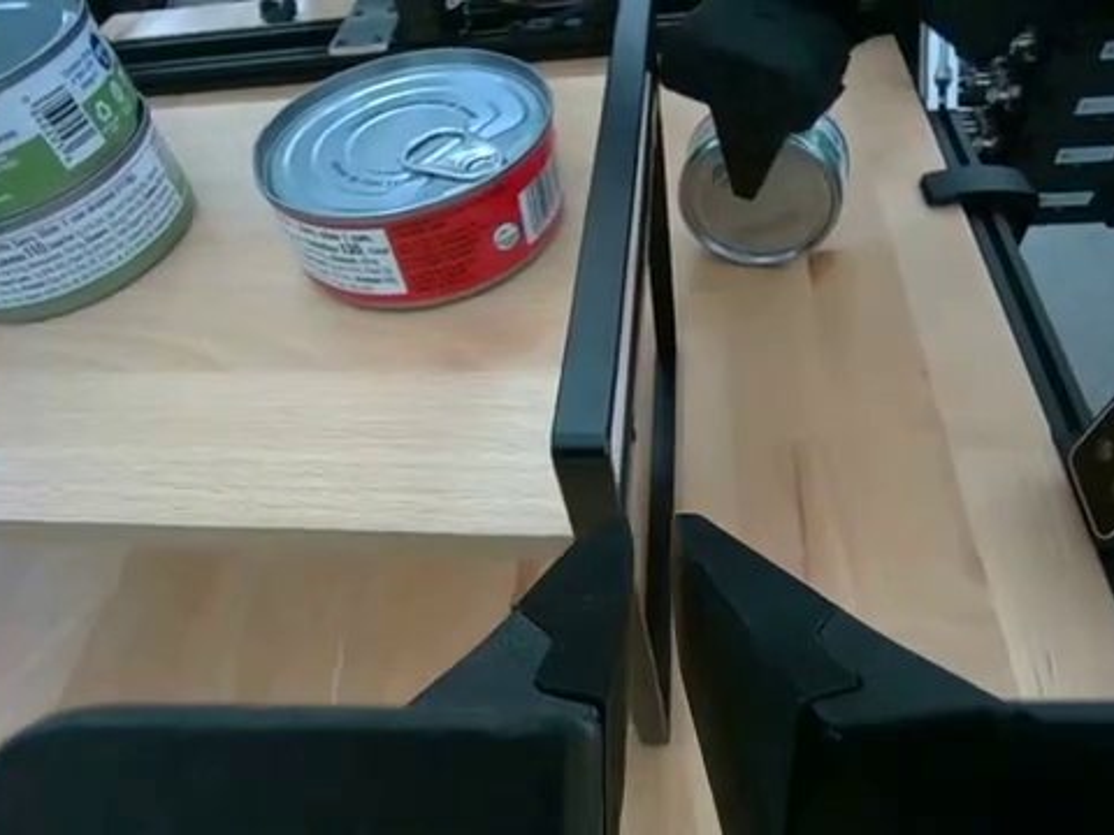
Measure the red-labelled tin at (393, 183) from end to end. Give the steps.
Actual size ≈ 7.6 cm
Endpoints: (277, 207), (553, 152)
Size in pixels = √((553 − 277)² + (207 − 152)²) = 281 px
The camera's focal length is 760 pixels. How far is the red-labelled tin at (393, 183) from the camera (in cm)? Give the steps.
Distance = focal length × actual size ÷ size in pixels = 760 × 7.6 ÷ 281 = 20.6 cm
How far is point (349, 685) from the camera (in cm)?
31.0
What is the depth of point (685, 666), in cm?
9.4
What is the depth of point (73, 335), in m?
0.234
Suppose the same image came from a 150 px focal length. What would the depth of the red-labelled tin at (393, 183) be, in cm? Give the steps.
Distance = focal length × actual size ÷ size in pixels = 150 × 7.6 ÷ 281 = 4.1 cm
